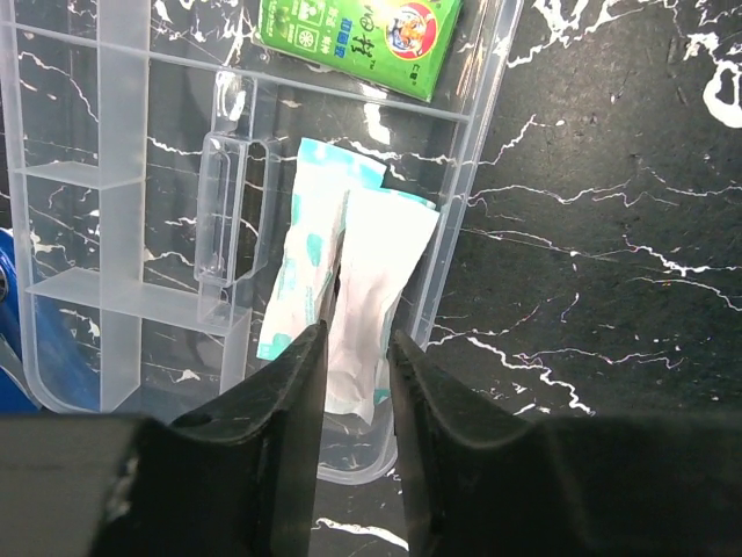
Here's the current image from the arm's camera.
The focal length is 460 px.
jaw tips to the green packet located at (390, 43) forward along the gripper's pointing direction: 6 centimeters
